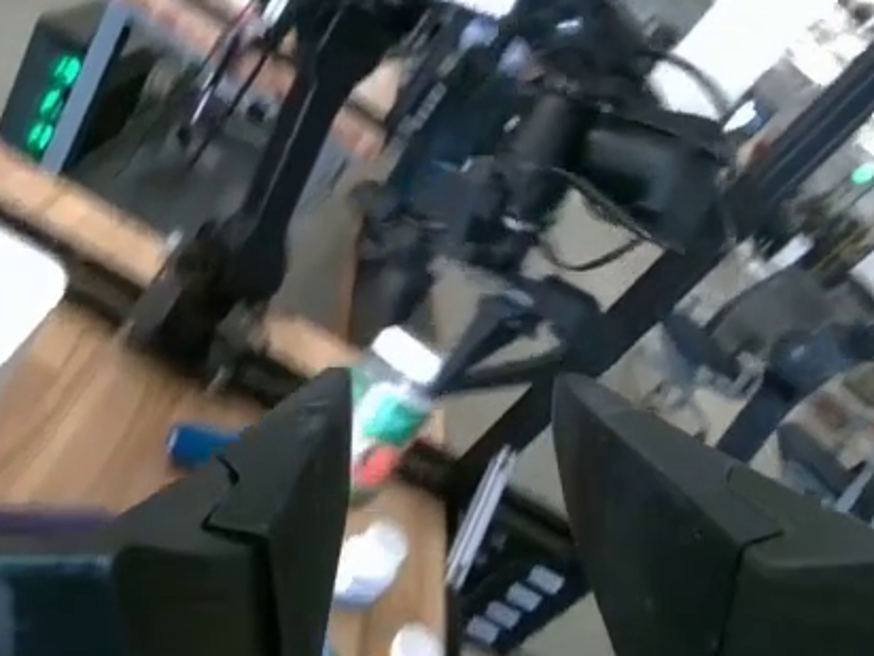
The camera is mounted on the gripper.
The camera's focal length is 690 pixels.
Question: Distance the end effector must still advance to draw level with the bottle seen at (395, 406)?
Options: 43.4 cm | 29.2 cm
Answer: 29.2 cm

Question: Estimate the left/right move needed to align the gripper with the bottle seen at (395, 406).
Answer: 1.5 cm left

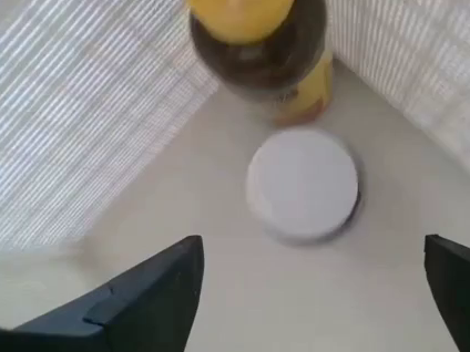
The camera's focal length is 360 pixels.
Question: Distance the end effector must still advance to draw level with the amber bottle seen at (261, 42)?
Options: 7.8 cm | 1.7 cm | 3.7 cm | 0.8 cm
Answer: 7.8 cm

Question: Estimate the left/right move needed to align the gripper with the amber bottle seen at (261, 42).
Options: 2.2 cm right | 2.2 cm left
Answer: 2.2 cm left

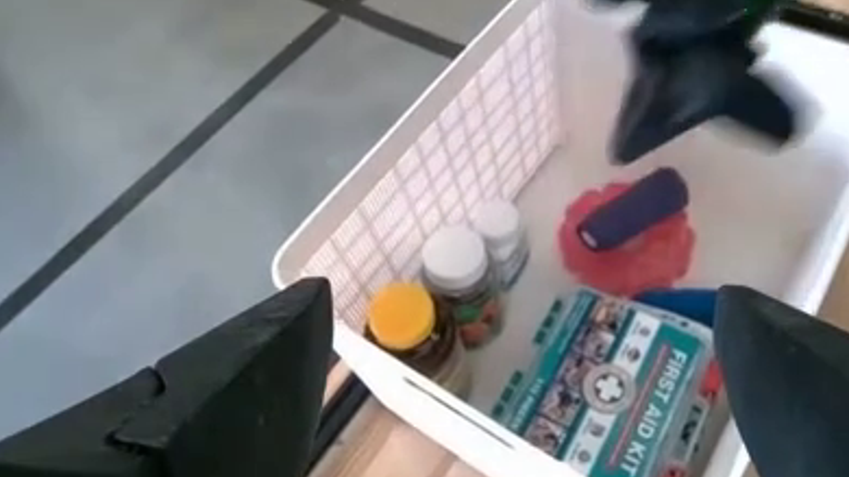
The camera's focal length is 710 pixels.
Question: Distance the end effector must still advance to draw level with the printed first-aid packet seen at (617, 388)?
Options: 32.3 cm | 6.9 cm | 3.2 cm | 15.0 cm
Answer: 32.3 cm

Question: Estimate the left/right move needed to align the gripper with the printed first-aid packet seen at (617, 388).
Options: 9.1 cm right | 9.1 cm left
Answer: 9.1 cm right

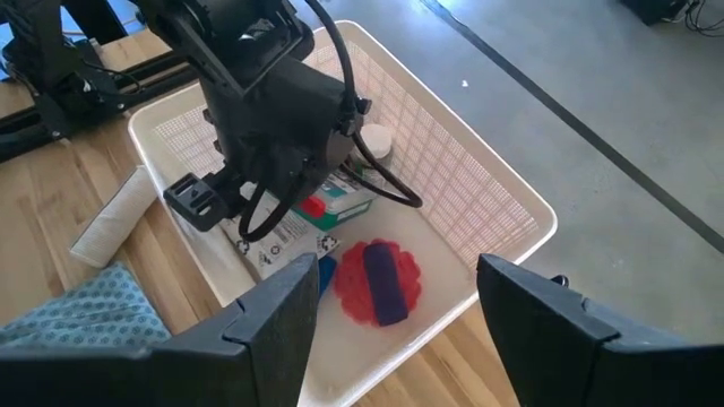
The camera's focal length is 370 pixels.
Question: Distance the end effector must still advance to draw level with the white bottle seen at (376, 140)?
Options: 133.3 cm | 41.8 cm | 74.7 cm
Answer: 41.8 cm

